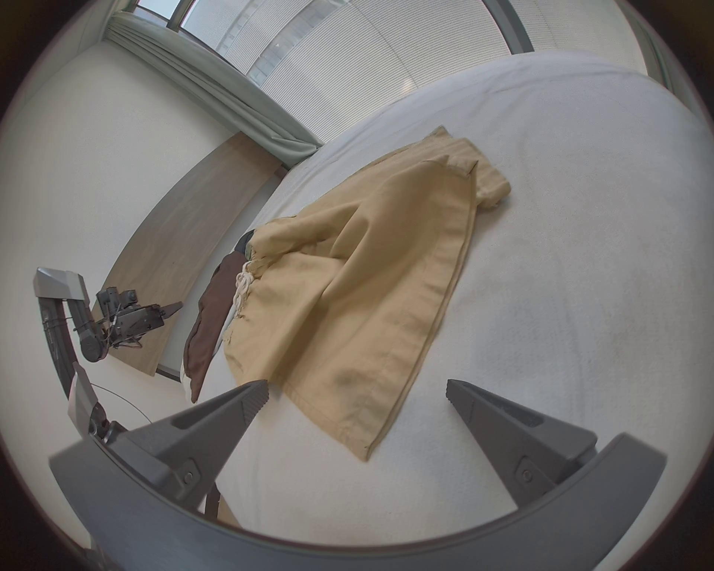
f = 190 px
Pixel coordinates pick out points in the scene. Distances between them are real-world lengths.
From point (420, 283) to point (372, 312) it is 4cm.
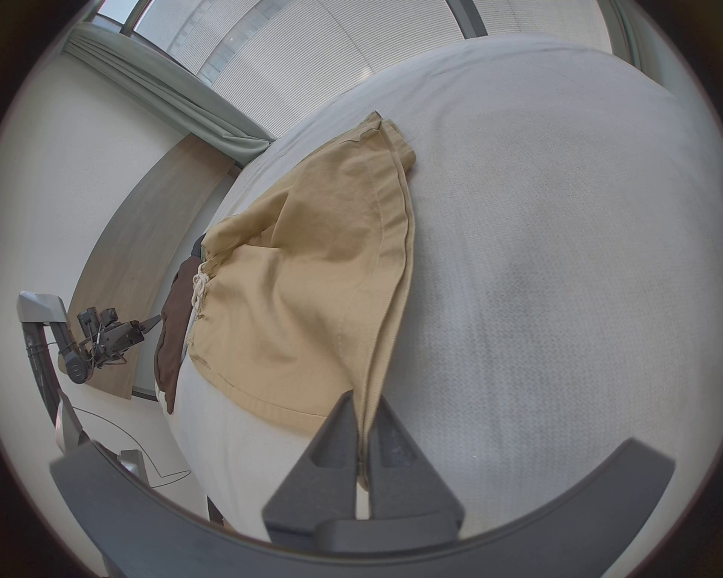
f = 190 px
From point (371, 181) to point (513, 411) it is 16cm.
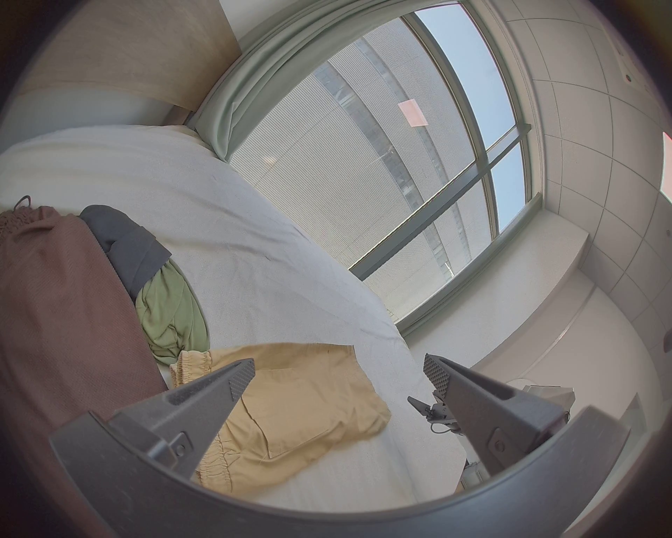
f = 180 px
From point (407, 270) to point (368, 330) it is 104cm.
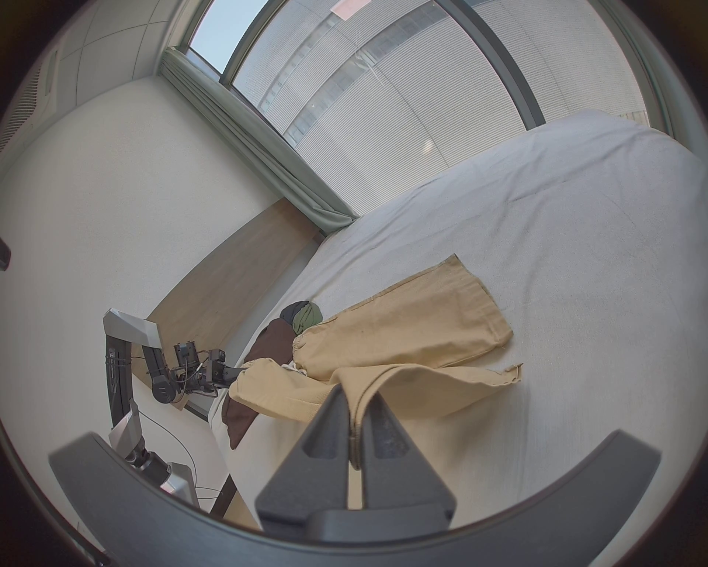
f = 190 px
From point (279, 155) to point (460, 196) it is 116cm.
